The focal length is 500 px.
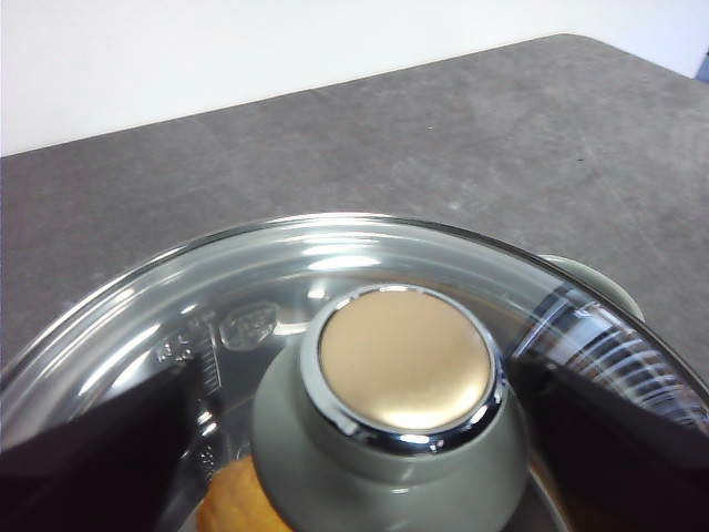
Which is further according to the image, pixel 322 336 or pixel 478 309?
pixel 478 309

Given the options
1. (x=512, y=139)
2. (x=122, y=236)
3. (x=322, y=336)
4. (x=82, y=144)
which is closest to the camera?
(x=322, y=336)

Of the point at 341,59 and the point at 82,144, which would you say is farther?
the point at 341,59

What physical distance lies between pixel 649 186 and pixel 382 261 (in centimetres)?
43.7

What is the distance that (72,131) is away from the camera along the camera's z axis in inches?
20.74

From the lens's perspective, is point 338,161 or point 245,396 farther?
point 338,161

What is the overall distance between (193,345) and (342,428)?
12.3cm

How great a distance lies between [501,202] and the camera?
1.644 feet

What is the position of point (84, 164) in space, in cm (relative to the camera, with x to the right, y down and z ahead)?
(-27.6, -10.1, 50.2)

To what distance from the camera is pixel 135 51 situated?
51.5 centimetres

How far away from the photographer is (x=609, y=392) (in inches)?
4.16

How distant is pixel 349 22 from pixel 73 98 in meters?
0.334

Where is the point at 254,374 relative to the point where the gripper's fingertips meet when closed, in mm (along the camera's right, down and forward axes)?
(-47, 20, 88)

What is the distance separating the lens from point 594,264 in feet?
1.446

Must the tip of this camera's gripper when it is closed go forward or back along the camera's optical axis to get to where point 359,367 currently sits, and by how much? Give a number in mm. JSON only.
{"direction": "back", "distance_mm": 20}

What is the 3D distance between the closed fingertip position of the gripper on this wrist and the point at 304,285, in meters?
0.097

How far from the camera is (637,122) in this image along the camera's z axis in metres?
0.652

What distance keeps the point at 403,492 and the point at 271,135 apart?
50.8 centimetres

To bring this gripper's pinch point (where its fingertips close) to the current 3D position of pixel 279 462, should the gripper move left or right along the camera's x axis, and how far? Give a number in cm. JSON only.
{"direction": "left", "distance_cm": 2.0}

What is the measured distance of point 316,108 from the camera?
623mm

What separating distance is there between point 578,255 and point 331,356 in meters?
0.389

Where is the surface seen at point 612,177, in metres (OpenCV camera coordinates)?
(0.270, -0.096, 0.548)

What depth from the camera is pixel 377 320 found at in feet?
0.403

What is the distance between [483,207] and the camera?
0.493 meters

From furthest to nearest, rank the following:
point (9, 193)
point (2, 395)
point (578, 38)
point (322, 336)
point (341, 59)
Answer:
point (578, 38) → point (341, 59) → point (9, 193) → point (2, 395) → point (322, 336)

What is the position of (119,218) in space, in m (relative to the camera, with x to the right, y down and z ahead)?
(-0.214, -0.042, 0.443)

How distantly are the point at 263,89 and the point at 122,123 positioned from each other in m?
0.169
